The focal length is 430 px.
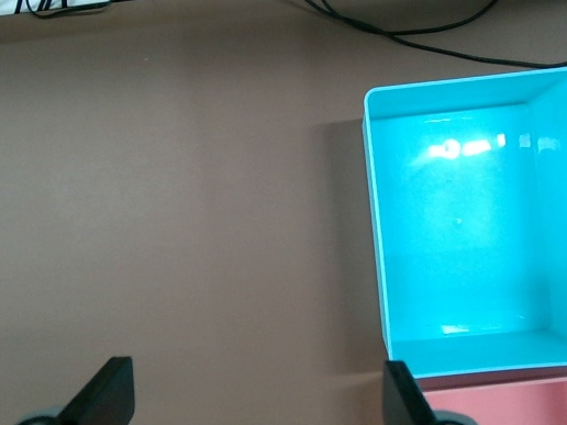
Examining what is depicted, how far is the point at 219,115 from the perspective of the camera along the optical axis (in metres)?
0.580

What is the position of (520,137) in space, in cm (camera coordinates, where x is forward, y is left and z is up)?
(55.2, -31.2, 9.8)

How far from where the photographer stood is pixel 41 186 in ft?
1.950

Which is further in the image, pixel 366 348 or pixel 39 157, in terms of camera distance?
pixel 39 157

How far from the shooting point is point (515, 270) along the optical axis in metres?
0.549

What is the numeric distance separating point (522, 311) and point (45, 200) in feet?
2.174

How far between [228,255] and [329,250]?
0.136 m

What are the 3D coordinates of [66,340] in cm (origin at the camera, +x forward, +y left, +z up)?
(58.7, 30.0, -17.8)

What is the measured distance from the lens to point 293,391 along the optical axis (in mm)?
564

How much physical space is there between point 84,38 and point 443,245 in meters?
0.568

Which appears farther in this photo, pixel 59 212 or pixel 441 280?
pixel 59 212

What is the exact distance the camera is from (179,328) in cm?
57.7

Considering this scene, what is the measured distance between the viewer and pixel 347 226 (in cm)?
56.5

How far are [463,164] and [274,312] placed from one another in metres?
0.319

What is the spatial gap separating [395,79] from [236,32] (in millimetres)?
224

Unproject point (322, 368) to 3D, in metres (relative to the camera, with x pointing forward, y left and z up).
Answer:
(0.562, -0.052, -0.208)

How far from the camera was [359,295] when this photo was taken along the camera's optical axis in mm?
561

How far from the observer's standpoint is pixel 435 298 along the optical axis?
0.556 meters

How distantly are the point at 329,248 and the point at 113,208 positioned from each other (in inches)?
11.80

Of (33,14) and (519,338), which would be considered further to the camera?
(33,14)

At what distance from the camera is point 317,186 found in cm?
56.9
